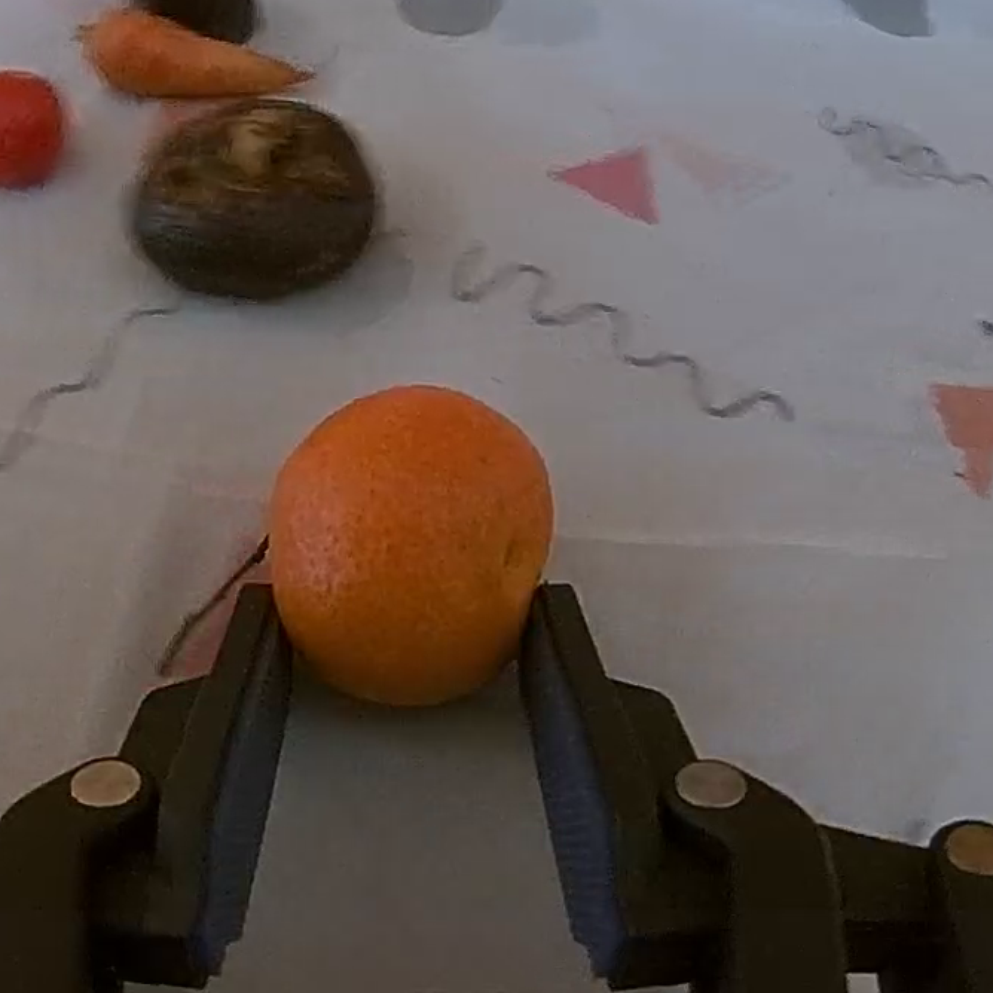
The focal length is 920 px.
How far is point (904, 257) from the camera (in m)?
0.182
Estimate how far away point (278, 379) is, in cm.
16.1
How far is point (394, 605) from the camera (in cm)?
10.6
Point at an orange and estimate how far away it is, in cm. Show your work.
Position in the image: (411, 519)
Opposite edges: (411, 387), (411, 705)
Size in the image = 705 - 387 = 318 px
True size ~ 4.1 cm
Distance = focal length * true size / size in the image = 920 * 4.1 / 318 = 11.9 cm
